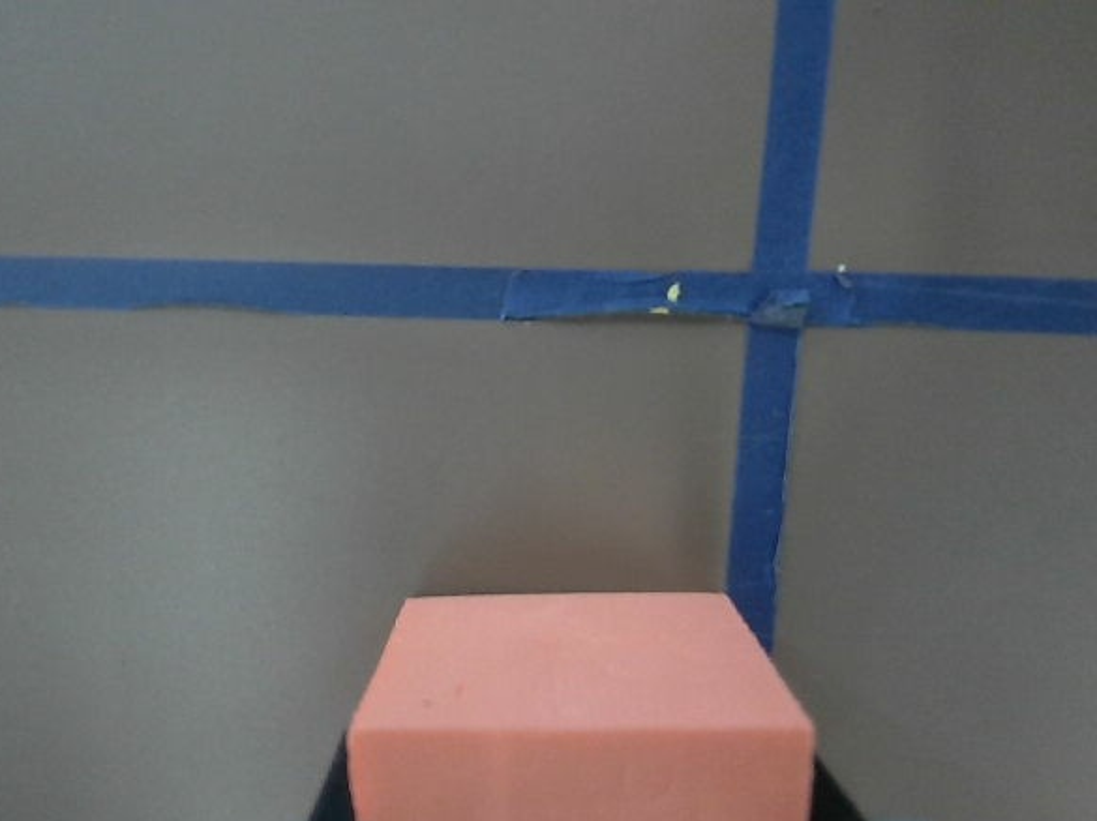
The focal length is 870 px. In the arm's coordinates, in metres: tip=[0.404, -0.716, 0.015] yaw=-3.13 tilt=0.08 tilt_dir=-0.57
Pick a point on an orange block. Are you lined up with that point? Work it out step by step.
Orange block: at (569, 745)
Going straight down, the gripper lands at: (565, 734)
Offset right in the image ≈ 0.001 m
Offset up in the image ≈ 0.023 m
Image right, in the arm's axes = (cos(yaw), sin(yaw)) = (cos(-3.13), sin(-3.13)) = (-1.000, -0.012)
Image up, in the arm's axes = (-sin(yaw), cos(yaw)) = (0.012, -1.000)
Move = offset right × image right + offset up × image up = 0.001 × (-1.000, -0.012) + 0.023 × (0.012, -1.000) = (-0.001, -0.023) m
New position = tip + move = (0.404, -0.716) + (-0.001, -0.023) = (0.403, -0.739) m
Length of the move = √((-0.001)² + (-0.023)²) = 0.023 m
Lined up (within 0.02 m)? 0.023 ≥ 0.02, so no
